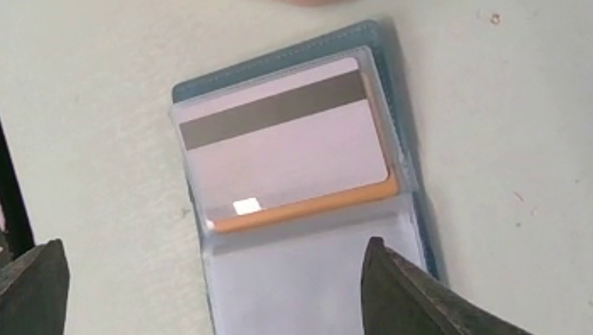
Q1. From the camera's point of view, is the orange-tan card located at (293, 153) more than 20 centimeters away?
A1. Yes

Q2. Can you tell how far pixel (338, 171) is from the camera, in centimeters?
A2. 31.8 centimeters

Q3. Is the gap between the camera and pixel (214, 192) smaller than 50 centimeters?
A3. Yes

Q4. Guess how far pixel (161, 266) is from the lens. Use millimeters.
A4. 350 millimeters

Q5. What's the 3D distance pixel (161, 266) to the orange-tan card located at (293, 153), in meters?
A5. 0.089 meters

